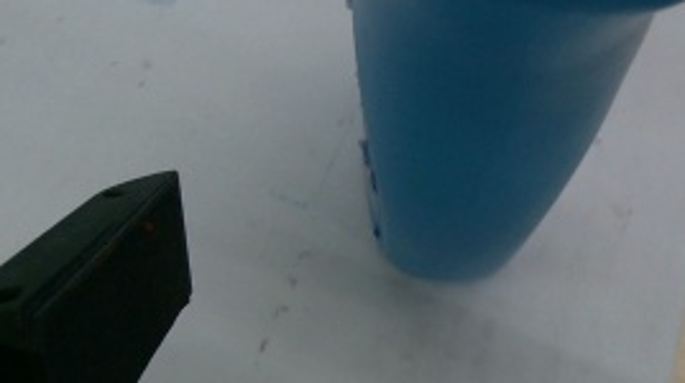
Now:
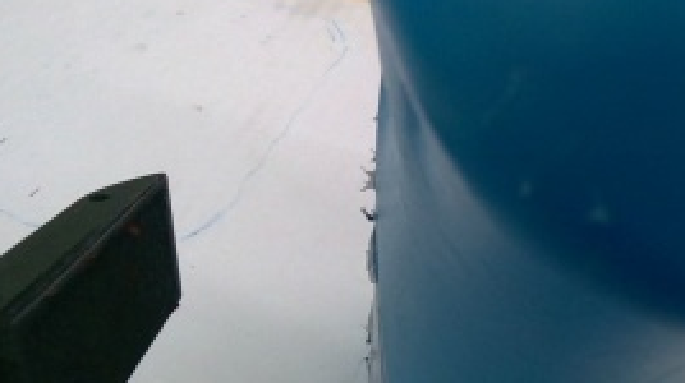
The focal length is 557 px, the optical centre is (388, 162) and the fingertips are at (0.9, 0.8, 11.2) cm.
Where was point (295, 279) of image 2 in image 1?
[302, 23]
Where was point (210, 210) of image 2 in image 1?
out of view
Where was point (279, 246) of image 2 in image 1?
out of view
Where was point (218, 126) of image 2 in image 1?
out of view
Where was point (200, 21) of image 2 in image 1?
out of view
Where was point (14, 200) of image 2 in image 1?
out of view
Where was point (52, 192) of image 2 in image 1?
out of view
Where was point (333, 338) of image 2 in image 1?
[336, 71]
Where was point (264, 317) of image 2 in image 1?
[277, 58]
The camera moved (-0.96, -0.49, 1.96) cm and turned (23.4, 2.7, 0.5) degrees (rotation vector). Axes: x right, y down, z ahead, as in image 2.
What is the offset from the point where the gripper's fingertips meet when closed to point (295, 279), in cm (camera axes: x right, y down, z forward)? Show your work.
Match in image 1: (302, 23)
Lens distortion: small
With the camera's turn undone = (302, 23) rotated by (-23.4, -2.7, -0.5) degrees = (276, 255)
Disparity in y = 255 − 279 = -24 px
Pixels from centre = 255 − 162 = 93 px
Depth = (focal length × move down − pixels from centre × move ahead) / disparity = (557 × (-0.49) − 93 × 1.96) / (-24) = (-272.93 − 182.28) / (-24) = -455.21 / (-24) = 19.0 cm
Right of the camera = (x − centre x) × depth / focal length = (295 − 388) × 19.0 / 557 = -3.2 cm
Down from the camera = (y − centre y) × depth / focal length = (279 − 162) × 19.0 / 557 = 4.0 cm
Offset = (right, down, depth) − fingertips = (-3.2, 4.0, 19.0) − (0.9, 0.8, 11.2) = (-4.1, 3.2, 7.8) cm
Would the fingertips close on that exact spot? no
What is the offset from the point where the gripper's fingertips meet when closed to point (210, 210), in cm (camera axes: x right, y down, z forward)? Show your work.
Match in image 1: out of view, so can't triangulate
Depth by eye ≈ 21.7 cm
Right of the camera = (x − centre x) × depth / focal length = (210 − 388) × 21.7 / 557 = -6.9 cm
Down from the camera = (y − centre y) × depth / focal length = (210 − 162) × 21.7 / 557 = 1.9 cm
Offset = (right, down, depth) − fingertips = (-6.9, 1.9, 21.7) − (0.9, 0.8, 11.2) = (-7.8, 1.1, 10.5) cm
Would the fingertips close on that exact spot? no
